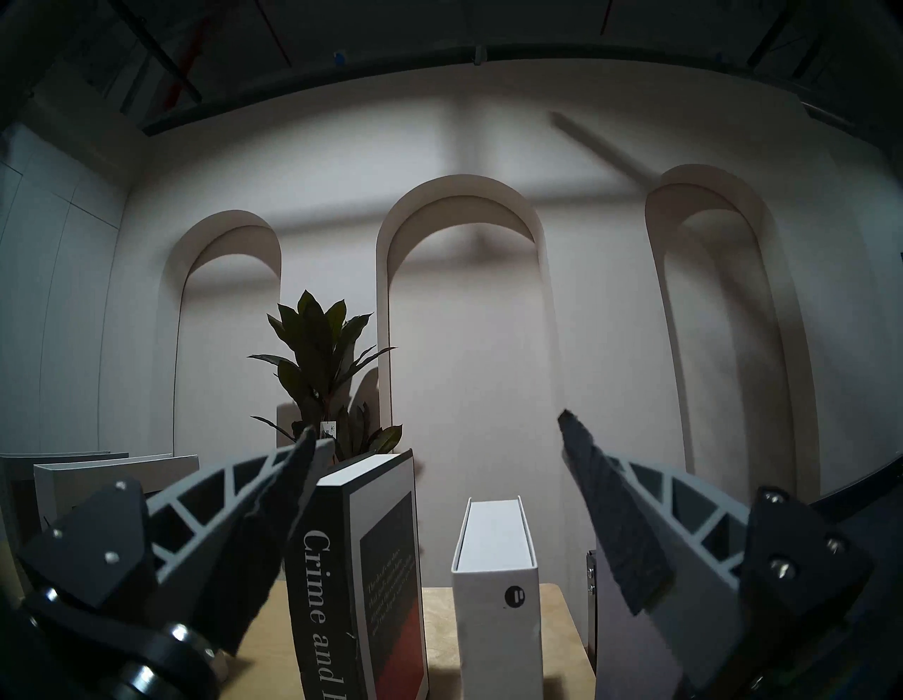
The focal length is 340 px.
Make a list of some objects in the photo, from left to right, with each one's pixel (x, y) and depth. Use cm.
1. green potted plant: [322, 344]; 127.8 cm
2. black book: [351, 562]; 18.5 cm
3. white box: [495, 578]; 17.4 cm

